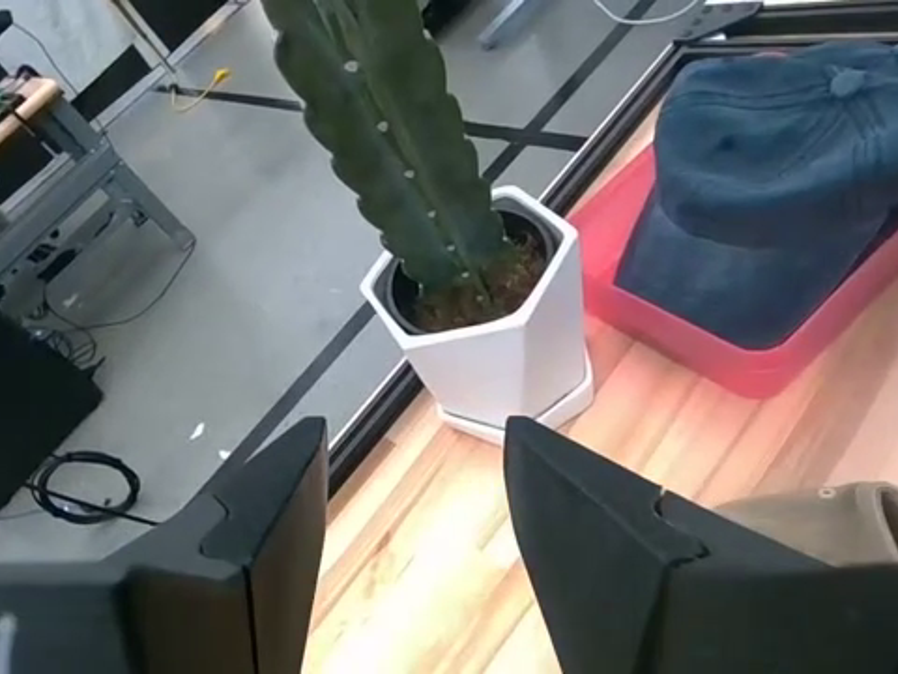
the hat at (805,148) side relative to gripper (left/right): Right
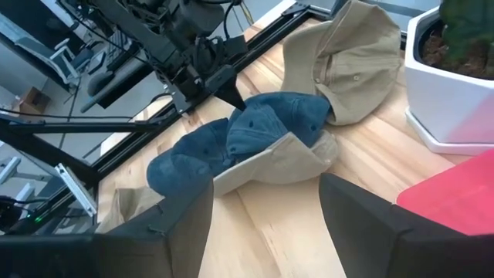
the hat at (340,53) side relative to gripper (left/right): Right
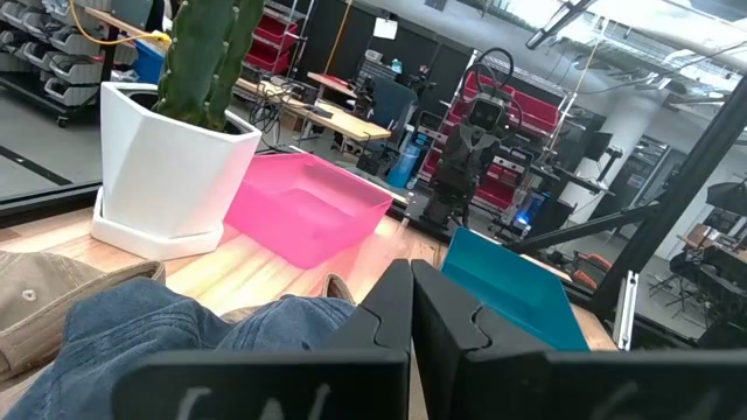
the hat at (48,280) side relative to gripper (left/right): Left
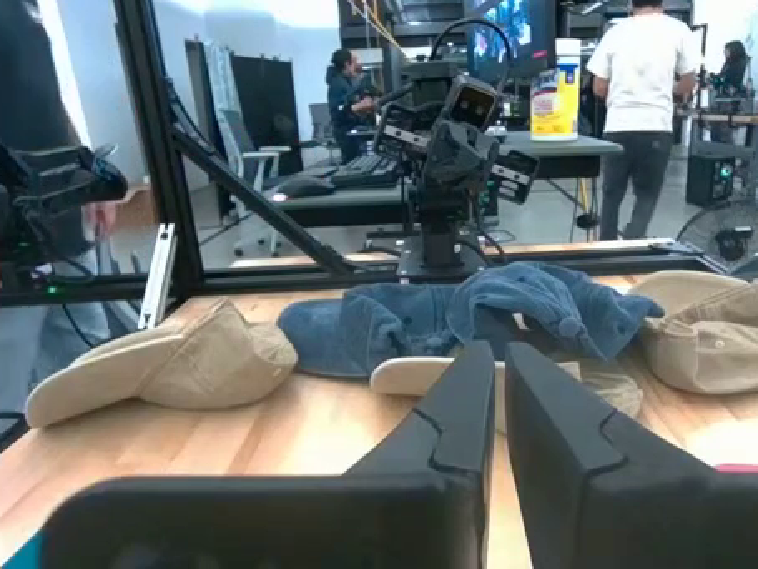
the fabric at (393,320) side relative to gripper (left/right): Left
